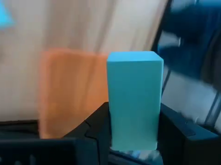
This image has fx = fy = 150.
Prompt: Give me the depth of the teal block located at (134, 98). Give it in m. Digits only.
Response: 0.082

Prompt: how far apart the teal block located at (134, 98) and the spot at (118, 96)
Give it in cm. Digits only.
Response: 0.9

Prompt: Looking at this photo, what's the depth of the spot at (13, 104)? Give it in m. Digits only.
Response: 0.221

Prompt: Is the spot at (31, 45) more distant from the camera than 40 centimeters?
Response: No

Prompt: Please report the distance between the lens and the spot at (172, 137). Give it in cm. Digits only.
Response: 6.9

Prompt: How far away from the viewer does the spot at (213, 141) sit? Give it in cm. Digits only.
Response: 4.4

